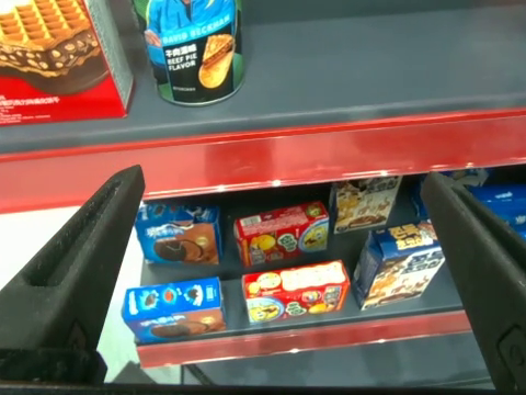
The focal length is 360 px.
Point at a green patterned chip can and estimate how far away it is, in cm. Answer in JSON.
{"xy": [191, 49], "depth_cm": 22.4}
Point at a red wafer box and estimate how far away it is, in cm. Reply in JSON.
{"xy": [35, 55], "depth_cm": 21.0}
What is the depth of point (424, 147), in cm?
25.0
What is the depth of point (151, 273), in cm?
62.7
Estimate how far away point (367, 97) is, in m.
0.251
